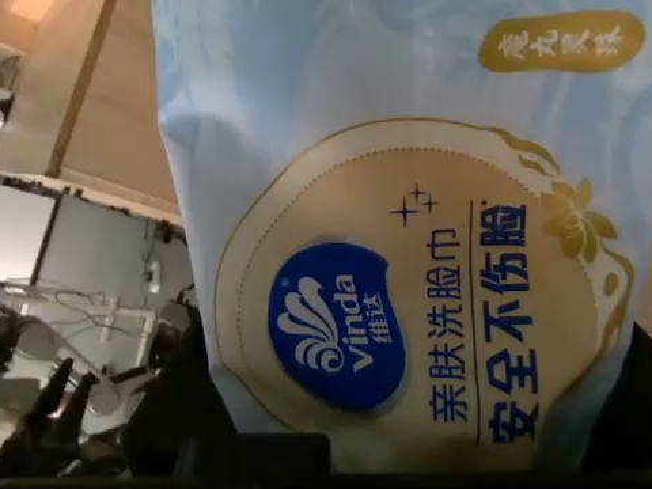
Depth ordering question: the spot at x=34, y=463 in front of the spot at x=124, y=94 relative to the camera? yes
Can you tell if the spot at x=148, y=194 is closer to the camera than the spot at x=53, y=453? no
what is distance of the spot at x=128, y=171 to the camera The spot at x=128, y=171 sits about 77.6 centimeters away.
